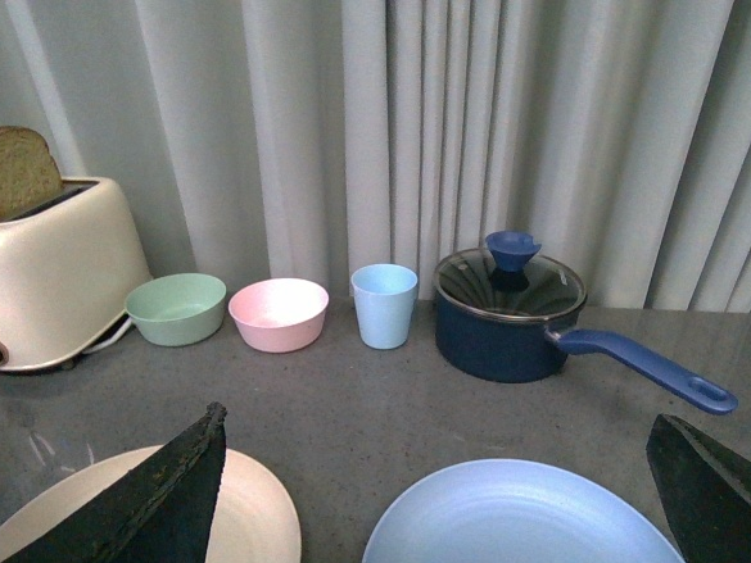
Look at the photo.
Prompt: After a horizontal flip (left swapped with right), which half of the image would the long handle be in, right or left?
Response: left

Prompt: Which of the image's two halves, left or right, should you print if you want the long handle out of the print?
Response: left

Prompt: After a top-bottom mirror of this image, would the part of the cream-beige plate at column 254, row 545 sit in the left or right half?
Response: left

